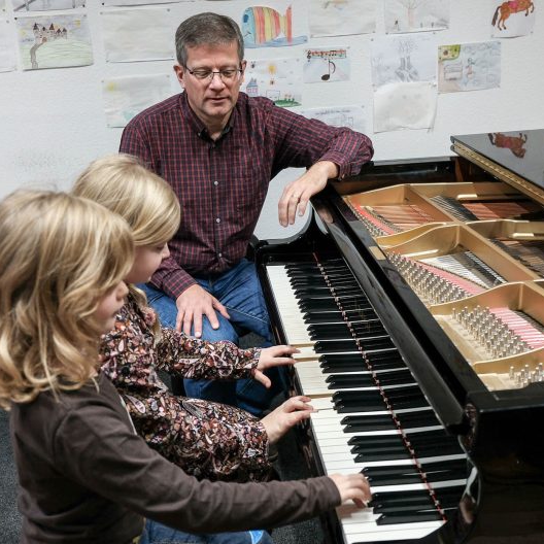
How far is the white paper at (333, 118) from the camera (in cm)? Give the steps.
Edge pixels: (299, 112), (367, 128)
Real size ≈ 36.2 cm
Size in pixels = √((367 - 299)² + (128 - 112)²) = 70 px
Focal length ≈ 750 px
Depth = focal length × real size / size in pixels = 750 × 36.2 / 70 = 387.9 cm
